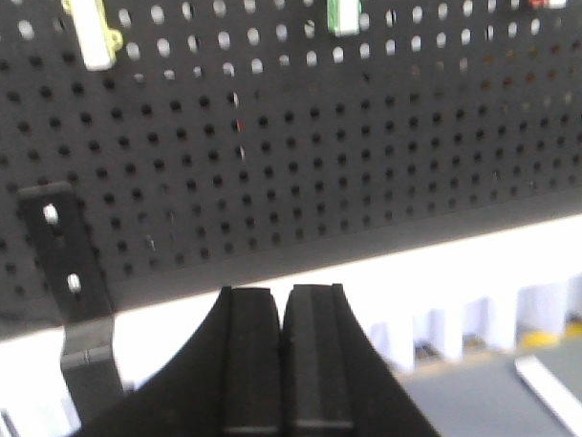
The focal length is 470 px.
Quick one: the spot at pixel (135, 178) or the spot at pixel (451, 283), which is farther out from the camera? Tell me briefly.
The spot at pixel (451, 283) is deeper.

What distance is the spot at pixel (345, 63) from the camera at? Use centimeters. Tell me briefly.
About 27.2 cm from the camera.

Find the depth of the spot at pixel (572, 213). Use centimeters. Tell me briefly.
It's roughly 36.7 cm from the lens.

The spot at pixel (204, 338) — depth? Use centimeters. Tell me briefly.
Looks like 8.8 cm.

